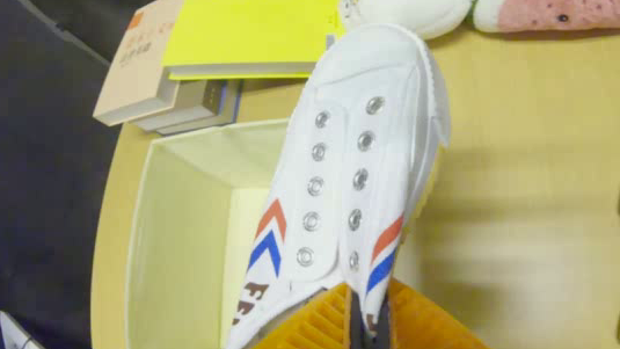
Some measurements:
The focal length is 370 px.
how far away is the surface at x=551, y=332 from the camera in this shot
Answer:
27.2 centimeters
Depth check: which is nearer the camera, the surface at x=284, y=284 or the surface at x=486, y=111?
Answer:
the surface at x=284, y=284
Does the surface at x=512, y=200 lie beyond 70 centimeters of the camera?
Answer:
no
